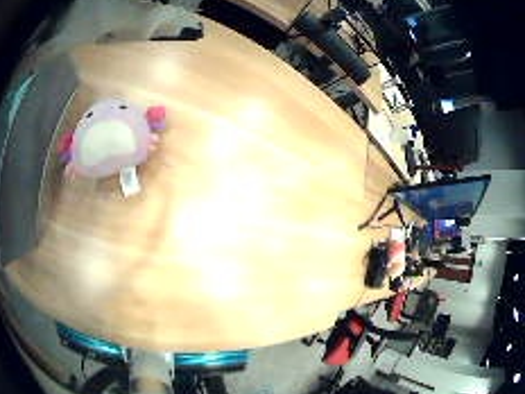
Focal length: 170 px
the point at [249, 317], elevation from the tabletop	0.0 inches
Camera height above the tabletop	12.7 inches
